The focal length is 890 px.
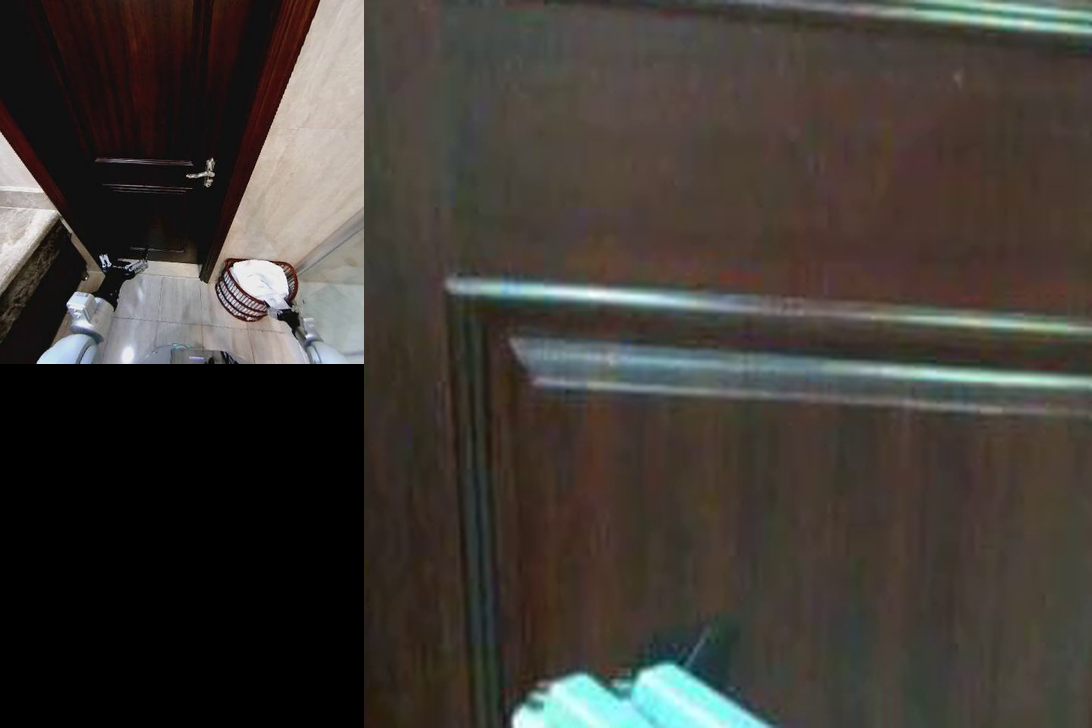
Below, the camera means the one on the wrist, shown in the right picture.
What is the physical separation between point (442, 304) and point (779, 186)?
202 millimetres

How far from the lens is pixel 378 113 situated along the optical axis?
0.531m

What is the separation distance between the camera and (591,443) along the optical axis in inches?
22.16

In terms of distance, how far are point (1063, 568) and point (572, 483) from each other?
31.2 cm

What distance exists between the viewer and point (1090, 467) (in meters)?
0.530

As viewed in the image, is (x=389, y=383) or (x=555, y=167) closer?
(x=555, y=167)

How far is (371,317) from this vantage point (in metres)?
0.558

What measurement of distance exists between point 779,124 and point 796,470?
0.522 ft

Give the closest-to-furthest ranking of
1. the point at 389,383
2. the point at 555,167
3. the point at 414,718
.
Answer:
the point at 555,167
the point at 389,383
the point at 414,718

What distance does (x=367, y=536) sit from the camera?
591 millimetres

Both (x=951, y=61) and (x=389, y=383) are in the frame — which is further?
(x=389, y=383)

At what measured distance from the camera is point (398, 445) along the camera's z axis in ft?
1.890

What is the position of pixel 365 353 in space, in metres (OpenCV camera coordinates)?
(-0.204, -0.005, 0.564)

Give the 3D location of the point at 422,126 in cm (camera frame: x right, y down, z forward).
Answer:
(-16.4, -9.9, 53.0)

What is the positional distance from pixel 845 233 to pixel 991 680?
0.248m

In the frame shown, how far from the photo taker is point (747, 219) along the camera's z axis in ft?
1.707

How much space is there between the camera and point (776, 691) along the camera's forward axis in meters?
0.589

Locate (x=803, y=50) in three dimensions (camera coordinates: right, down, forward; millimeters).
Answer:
(44, -132, 495)

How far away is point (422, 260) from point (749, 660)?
26.8 centimetres

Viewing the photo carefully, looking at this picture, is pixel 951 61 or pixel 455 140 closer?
pixel 951 61

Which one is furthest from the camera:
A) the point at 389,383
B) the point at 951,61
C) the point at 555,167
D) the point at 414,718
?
the point at 414,718

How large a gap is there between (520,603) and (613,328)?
15.1cm

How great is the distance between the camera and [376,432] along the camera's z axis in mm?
575
